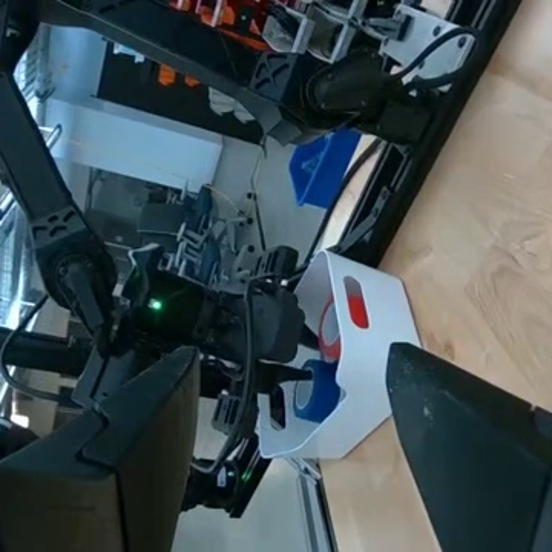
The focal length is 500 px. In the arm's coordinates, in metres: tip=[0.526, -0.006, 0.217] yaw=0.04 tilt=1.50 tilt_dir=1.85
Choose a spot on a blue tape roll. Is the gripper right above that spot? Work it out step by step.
Blue tape roll: pixel (315, 391)
Where the gripper would land: right of the picture
Error right in the picture ≈ -0.277 m
Error up in the picture ≈ 0.273 m
Picture right, in the arm's axes = (cos(yaw), sin(yaw)) = (cos(0.04), sin(0.04)) = (0.999, 0.040)
Picture up, in the arm's axes = (-sin(yaw), cos(yaw)) = (-0.040, 0.999)
Move = error right · picture right + error up · picture up = -0.277 · (0.999, 0.040) + 0.273 · (-0.040, 0.999) = (-0.288, 0.262) m
Goal = tip + move = (0.526, -0.006) + (-0.288, 0.262) = (0.238, 0.256) m
Distance to move = √((-0.288)² + 0.262²) = 0.389 m
Lined up (within 0.02 m)? 0.389 ≥ 0.02, so no
